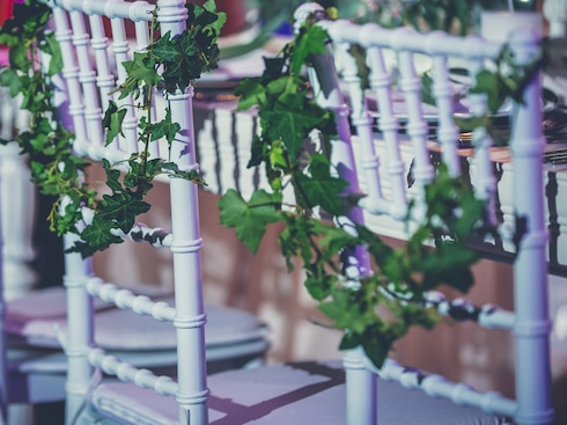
Prompt: I want to know how far the green ivy garland near [316, 190] is from the camera.
Response: Its depth is about 1.80 m.

Prompt: I want to know how far the chair backrest near [87, 105] is from the camera.
Response: Its depth is about 2.07 m.

Prompt: I want to know how far pixel [112, 203] is from the camera.
Response: Its depth is about 1.96 m.

Prompt: I want to know how far pixel [78, 329] is from the camera.
Response: Its depth is about 2.14 m.

